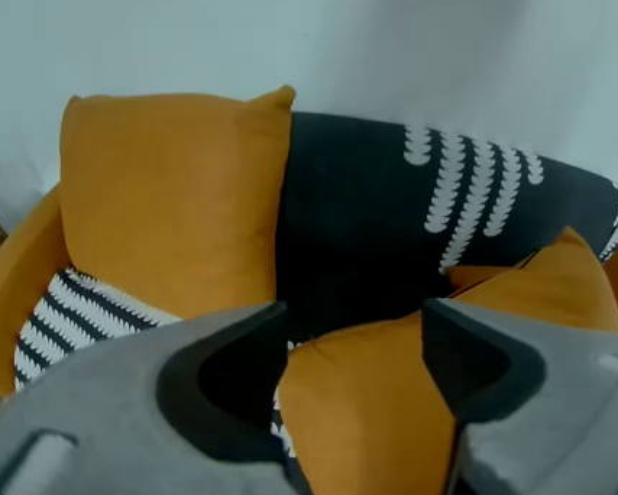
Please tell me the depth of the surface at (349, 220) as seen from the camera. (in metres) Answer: 0.382 metres
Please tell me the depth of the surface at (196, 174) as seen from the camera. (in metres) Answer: 0.251 metres
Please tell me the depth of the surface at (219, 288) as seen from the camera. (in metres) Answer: 0.305 metres
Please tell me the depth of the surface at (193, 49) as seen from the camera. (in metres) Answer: 0.279 metres
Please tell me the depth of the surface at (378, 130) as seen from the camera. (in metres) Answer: 0.303 metres
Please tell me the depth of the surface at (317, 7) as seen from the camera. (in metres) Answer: 0.200 metres
